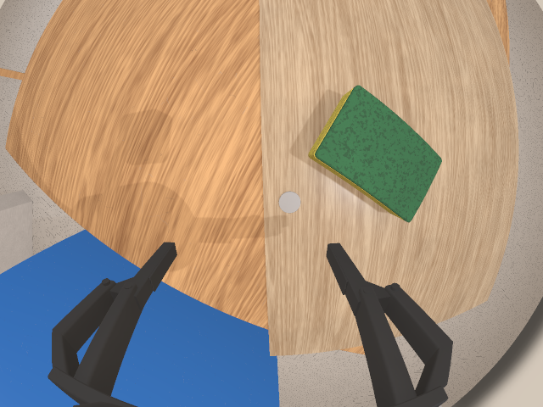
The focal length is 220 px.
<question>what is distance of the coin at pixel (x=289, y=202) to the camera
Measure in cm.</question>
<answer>The distance from the camera to the coin at pixel (x=289, y=202) is 18.4 centimetres.</answer>
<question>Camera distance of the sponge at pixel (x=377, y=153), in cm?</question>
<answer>In camera coordinates, the sponge at pixel (x=377, y=153) has a depth of 14.6 centimetres.</answer>
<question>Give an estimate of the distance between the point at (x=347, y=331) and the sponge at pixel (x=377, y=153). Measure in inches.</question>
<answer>The distance separating the point at (x=347, y=331) and the sponge at pixel (x=377, y=153) is roughly 8.1 inches.</answer>
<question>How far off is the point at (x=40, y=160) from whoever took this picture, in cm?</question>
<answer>The point at (x=40, y=160) has a depth from the camera of 17.1 centimetres.</answer>
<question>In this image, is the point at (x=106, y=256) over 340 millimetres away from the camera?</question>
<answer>yes</answer>
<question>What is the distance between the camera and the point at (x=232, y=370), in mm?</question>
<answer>The camera sees the point at (x=232, y=370) at a depth of 410 millimetres.</answer>
